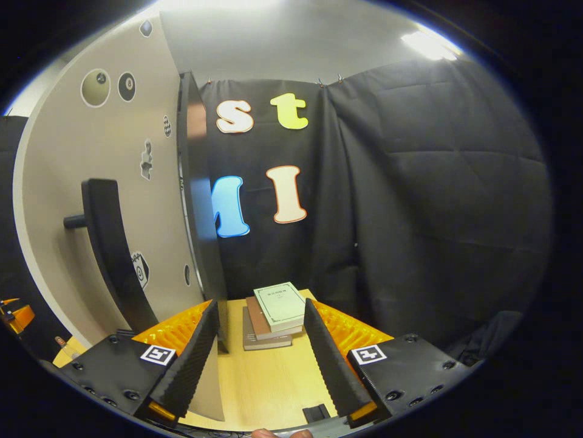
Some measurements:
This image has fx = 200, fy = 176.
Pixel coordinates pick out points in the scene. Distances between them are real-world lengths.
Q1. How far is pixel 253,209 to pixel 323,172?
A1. 38 cm or so.

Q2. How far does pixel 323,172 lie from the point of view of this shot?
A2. Its depth is about 88 cm.

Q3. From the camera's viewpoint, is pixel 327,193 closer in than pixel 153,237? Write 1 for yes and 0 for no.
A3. 0

